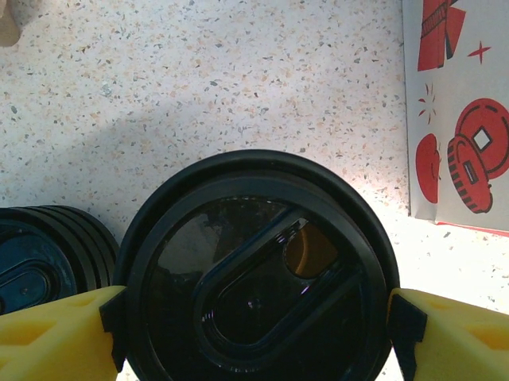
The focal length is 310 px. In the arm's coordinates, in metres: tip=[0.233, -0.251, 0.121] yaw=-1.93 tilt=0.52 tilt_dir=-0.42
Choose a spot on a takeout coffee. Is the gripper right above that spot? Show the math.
Takeout coffee: pixel (254, 278)
Spot straight below the gripper: (258, 303)
Offset right in the picture: about -0.001 m
Offset up in the picture: about 0.008 m
Picture right, in the arm's axes = (cos(yaw), sin(yaw)) = (cos(-1.93), sin(-1.93)) = (-0.352, -0.936)
Picture up, in the arm's axes = (-sin(yaw), cos(yaw)) = (0.936, -0.352)
Move = offset right * picture right + offset up * picture up = -0.001 * (-0.352, -0.936) + 0.008 * (0.936, -0.352) = (0.008, -0.002) m
Goal = tip + move = (0.233, -0.251) + (0.008, -0.002) = (0.241, -0.253) m
Distance to move = sqrt(0.008^2 + (-0.002)^2) = 0.008 m
Lined up (within 0.02 m)? 0.008 < 0.02, so yes
